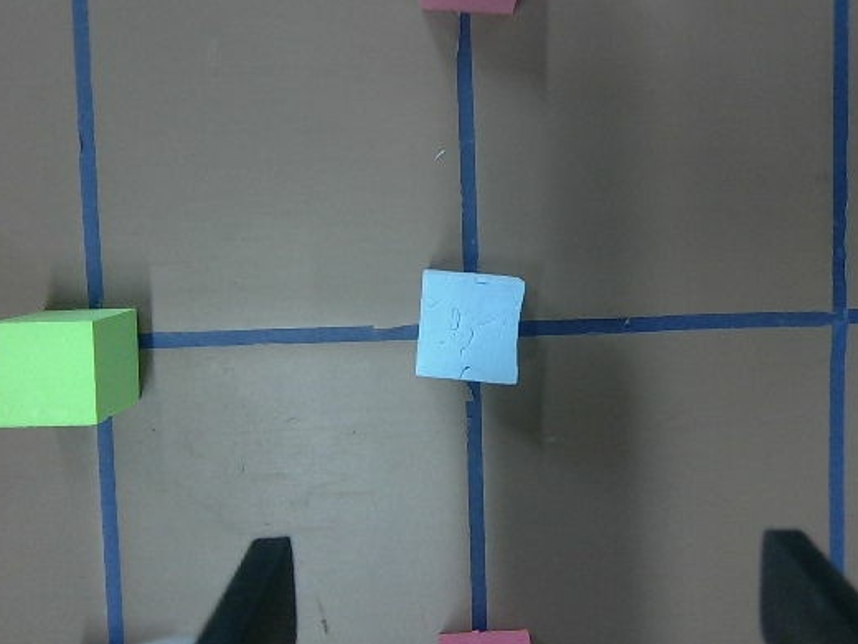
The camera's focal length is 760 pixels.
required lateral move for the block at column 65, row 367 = Left.
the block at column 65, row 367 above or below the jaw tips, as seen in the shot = Above.
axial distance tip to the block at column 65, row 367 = 0.29 m.
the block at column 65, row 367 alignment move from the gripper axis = Left by 0.25 m / down by 0.03 m.
